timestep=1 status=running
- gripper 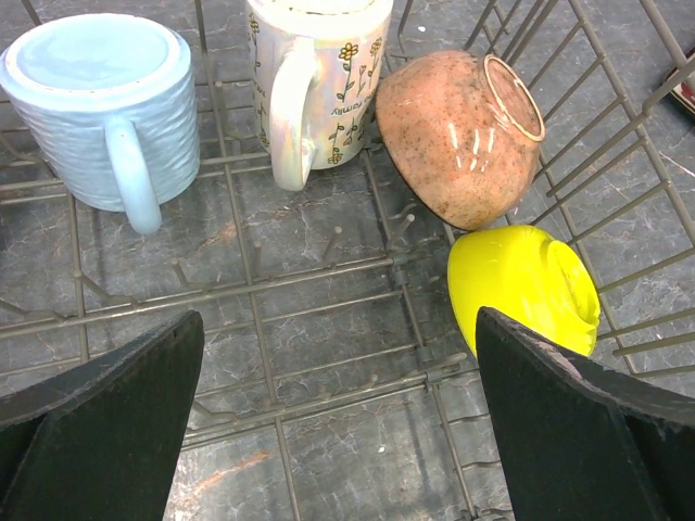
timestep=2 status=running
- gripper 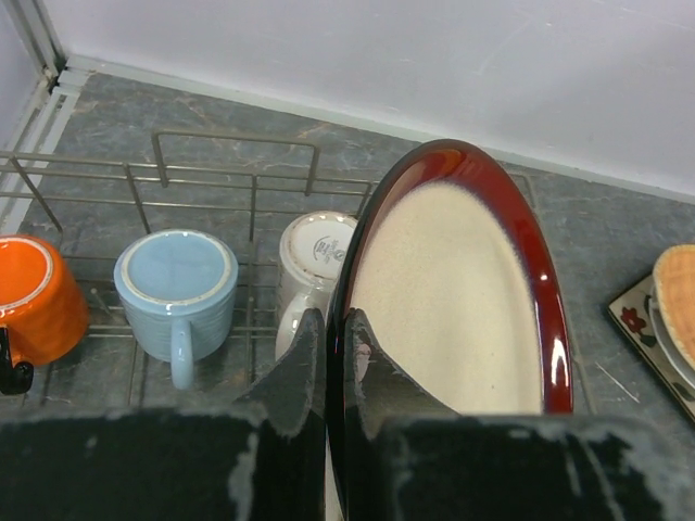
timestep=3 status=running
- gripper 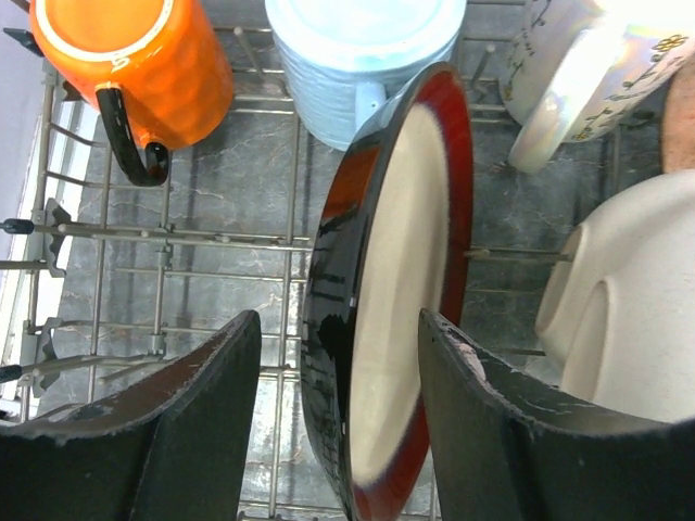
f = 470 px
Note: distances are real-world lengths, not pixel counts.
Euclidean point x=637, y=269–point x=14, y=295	44.5 centimeters
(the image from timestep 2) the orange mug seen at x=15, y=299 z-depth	35.6 centimeters
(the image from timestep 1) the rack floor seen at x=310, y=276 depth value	36.5 centimeters
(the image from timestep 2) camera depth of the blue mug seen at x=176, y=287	39.0 centimeters
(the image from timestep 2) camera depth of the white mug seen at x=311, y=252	40.0 centimeters
